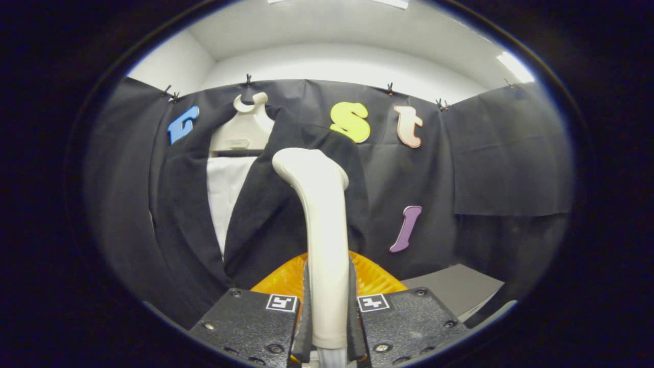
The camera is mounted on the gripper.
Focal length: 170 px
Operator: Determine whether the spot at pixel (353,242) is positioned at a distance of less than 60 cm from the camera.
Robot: yes
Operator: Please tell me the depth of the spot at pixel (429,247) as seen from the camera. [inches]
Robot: ~31.1 in
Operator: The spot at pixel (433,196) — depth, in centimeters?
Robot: ~79.1 cm
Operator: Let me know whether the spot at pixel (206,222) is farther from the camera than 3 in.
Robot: yes
